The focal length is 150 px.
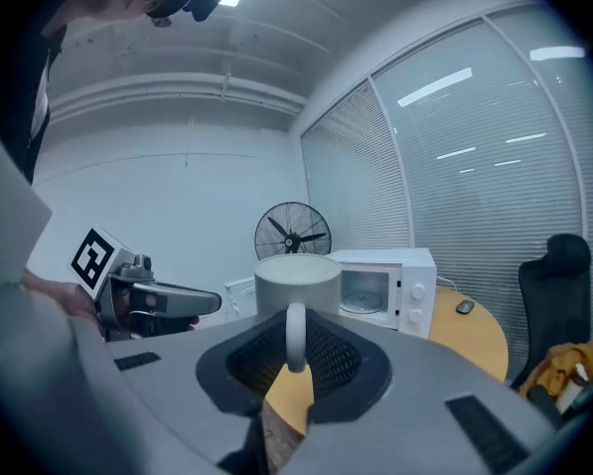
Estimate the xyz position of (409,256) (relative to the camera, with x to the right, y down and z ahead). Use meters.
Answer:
(0.393, 0.068, 0.448)

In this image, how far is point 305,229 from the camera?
1436 millimetres

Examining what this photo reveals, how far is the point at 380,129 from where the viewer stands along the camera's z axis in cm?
91.1

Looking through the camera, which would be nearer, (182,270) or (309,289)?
(309,289)

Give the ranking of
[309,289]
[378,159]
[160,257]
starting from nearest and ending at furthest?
[309,289] < [378,159] < [160,257]

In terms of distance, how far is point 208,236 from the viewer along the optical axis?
1400mm

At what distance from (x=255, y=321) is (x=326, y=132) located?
175.2 centimetres

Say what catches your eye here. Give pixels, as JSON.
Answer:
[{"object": "cup", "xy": [296, 278]}, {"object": "microwave", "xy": [383, 275]}]

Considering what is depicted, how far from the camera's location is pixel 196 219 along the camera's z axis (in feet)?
4.422

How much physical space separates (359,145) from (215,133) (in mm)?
1607

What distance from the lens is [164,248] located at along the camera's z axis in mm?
1180

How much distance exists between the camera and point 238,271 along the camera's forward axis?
60.26 inches

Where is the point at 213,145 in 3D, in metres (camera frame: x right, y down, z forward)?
(-0.963, -1.059, 1.442)

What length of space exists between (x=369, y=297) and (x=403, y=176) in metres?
0.826

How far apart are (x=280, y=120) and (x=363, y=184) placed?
5.571ft

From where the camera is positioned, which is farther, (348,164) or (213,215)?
(213,215)

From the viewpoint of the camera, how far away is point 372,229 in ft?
3.648

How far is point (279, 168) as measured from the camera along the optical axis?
1.831 m
